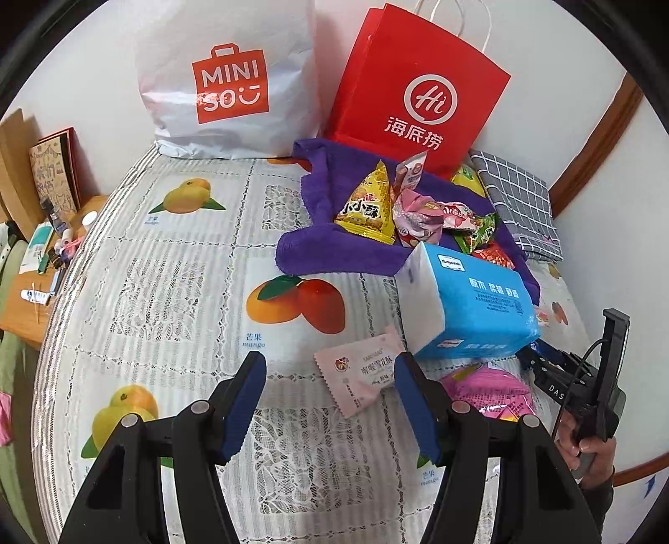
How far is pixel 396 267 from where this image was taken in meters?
0.25

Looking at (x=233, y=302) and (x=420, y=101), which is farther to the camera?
(x=420, y=101)

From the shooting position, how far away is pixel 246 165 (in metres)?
0.30

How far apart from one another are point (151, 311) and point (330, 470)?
0.18 meters

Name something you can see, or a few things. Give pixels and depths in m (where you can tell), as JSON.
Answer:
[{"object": "pale pink snack packet", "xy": [359, 373], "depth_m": 0.186}, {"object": "blue tissue pack", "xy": [468, 306], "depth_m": 0.184}, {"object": "white shopping bag", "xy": [225, 80], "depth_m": 0.207}, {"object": "cluttered wooden shelf", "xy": [41, 268]}, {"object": "red paper bag", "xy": [418, 92], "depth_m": 0.265}, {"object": "purple towel", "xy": [325, 247], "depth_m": 0.215}]

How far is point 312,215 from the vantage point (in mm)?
241

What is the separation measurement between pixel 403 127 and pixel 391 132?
0.02m

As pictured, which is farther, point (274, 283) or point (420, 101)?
point (420, 101)

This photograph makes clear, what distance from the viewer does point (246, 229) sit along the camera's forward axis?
9.48 inches

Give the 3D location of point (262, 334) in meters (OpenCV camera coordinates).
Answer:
(-0.051, 0.033, 0.187)

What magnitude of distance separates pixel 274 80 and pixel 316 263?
0.23 m

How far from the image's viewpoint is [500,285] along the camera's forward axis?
0.21 metres

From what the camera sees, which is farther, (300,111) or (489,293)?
(300,111)

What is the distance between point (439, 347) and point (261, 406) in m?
0.14

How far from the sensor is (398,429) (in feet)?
0.56

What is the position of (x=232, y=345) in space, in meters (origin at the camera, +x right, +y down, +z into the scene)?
(-0.071, 0.040, 0.175)

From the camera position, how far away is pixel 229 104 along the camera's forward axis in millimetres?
231

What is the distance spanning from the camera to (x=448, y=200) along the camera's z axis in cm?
39.4
